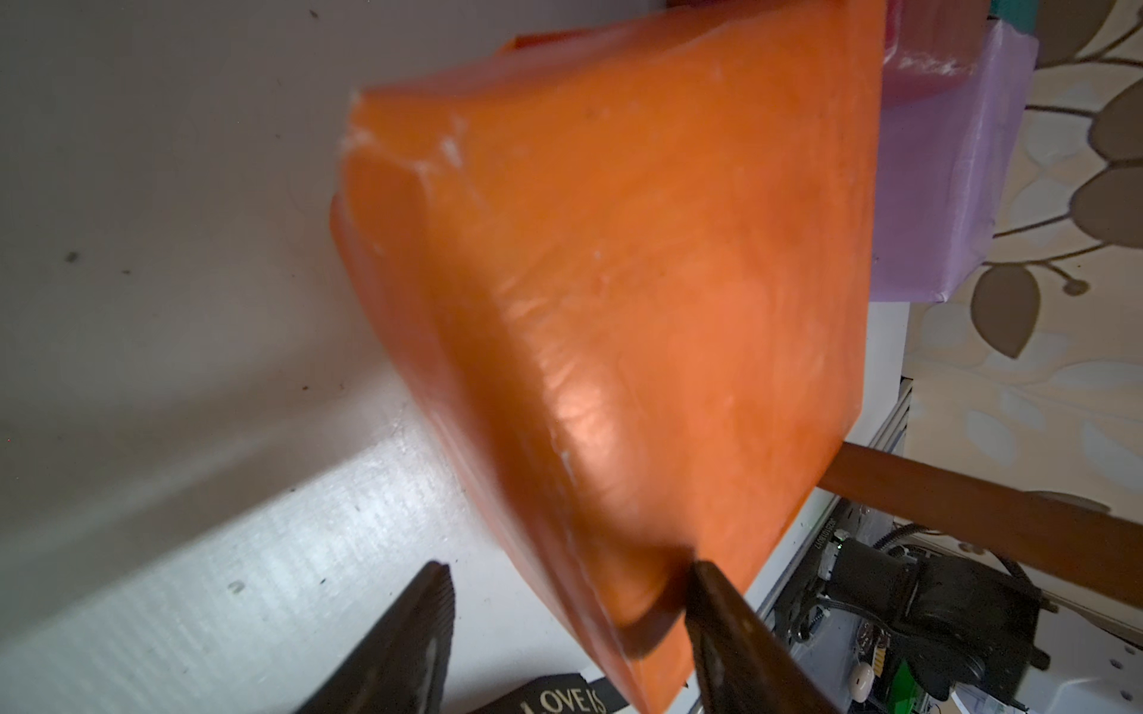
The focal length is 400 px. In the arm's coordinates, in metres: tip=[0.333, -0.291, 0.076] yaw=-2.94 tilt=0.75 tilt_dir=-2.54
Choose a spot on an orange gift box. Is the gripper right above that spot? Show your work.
Orange gift box: pixel (619, 279)
Going straight down, the gripper lands at: (571, 581)
Error right in the image ≈ -0.008 m, after correcting for the viewing angle (in raw pixels, the point is right of the landing spot)
Error up in the image ≈ 0.067 m
Image right, in the arm's axes = (cos(yaw), sin(yaw)) = (cos(-2.94), sin(-2.94)) = (-0.980, -0.200)
Image up, in the arm's axes = (-sin(yaw), cos(yaw)) = (0.200, -0.980)
Move = error right * image right + error up * image up = -0.008 * (-0.980, -0.200) + 0.067 * (0.200, -0.980) = (0.021, -0.064) m
Target = tip + move = (0.333, -0.291) + (0.021, -0.064) = (0.354, -0.355) m
Length of the move = sqrt(0.021^2 + (-0.064)^2) = 0.067 m
Lined up (within 0.02 m)? 0.067 >= 0.02, so no
